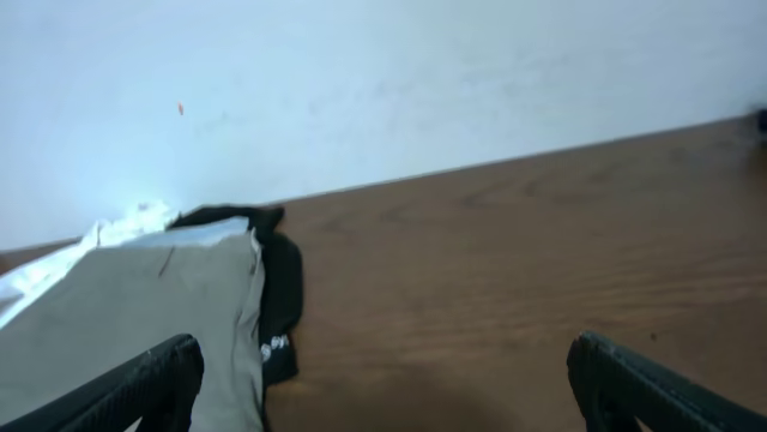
**How far to the side of the end effector does the grey cloth at <137, 295> lie?
A) 26.2 cm to the left B) 26.2 cm to the right**
A)

**How far ahead along the tool axis is the grey cloth at <137, 295> from the TCP?
A) 25.5 cm B) 41.4 cm C) 15.7 cm**
A)

